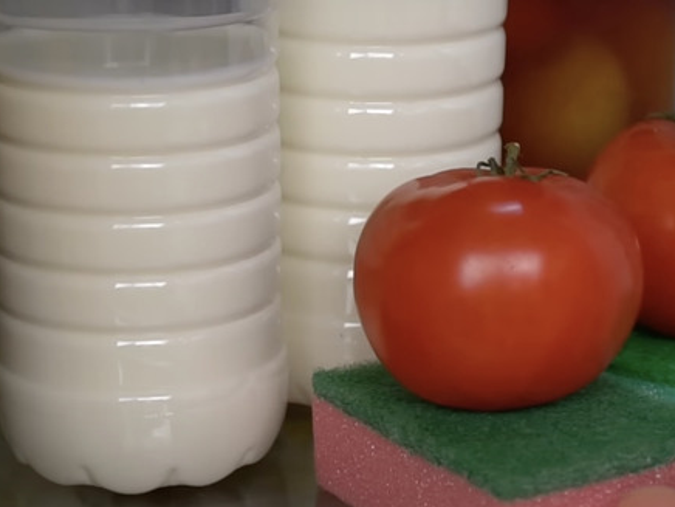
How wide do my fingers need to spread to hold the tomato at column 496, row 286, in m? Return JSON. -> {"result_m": 0.074}
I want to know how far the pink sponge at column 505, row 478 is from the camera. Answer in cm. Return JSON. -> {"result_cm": 58.2}
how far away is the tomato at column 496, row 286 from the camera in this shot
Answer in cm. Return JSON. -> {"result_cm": 60.7}
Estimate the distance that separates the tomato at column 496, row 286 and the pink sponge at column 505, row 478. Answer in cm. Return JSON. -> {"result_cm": 5.3}
